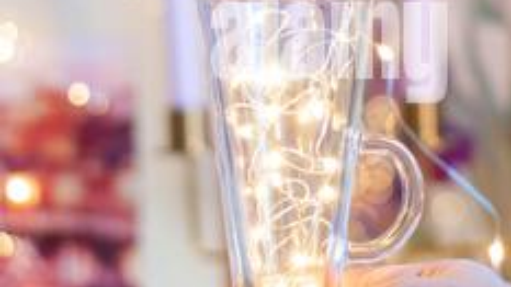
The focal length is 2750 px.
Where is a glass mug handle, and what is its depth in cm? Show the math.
Location: (404, 204)
Endpoints: (380, 259), (400, 143)
Size in the image = sqrt((400 - 380)**2 + (259 - 143)**2) = 118 px
Real size ~ 5.4 cm
Distance = focal length * real size / size in the image = 2750 * 5.4 / 118 = 125.8 cm
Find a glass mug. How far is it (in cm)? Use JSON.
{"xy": [292, 147], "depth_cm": 122.7}
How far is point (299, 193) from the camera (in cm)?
123.0
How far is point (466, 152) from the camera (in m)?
1.76
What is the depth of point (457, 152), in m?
1.76
